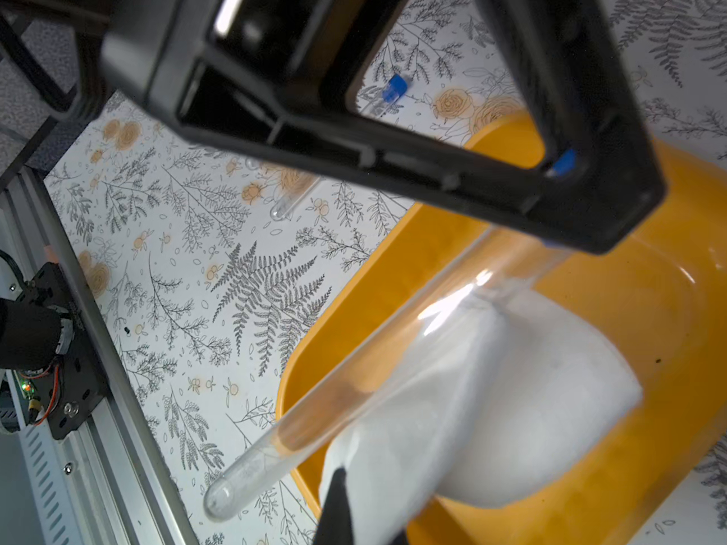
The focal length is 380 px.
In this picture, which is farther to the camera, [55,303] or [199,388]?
[55,303]

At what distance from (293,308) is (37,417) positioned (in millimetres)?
302

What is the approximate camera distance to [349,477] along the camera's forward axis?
0.260ft

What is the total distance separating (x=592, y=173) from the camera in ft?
0.212

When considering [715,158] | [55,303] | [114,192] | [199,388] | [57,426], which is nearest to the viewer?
[715,158]

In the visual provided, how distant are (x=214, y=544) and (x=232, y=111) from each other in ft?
1.046

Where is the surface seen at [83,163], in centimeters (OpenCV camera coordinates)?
(-37.0, -13.4, 48.9)

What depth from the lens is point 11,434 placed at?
39.0cm

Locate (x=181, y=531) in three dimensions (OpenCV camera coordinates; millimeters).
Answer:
(-144, 190, 293)

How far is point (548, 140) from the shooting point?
70 millimetres

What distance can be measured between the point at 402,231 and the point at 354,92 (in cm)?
15.9

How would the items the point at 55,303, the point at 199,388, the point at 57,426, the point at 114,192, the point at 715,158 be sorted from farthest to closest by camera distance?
the point at 114,192 → the point at 55,303 → the point at 57,426 → the point at 199,388 → the point at 715,158

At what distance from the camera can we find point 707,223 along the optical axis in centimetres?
19.1

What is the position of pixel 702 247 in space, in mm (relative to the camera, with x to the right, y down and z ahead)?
(181, -13, 206)

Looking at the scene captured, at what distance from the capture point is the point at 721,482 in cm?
19.4

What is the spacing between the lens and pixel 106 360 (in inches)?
14.77

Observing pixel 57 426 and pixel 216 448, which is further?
pixel 57 426

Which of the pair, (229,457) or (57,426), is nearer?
(229,457)

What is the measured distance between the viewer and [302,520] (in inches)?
10.27

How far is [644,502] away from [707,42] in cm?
27.6

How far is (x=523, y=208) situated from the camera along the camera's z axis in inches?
2.67

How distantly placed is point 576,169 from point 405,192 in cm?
2.9

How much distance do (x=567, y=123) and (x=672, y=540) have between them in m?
0.233
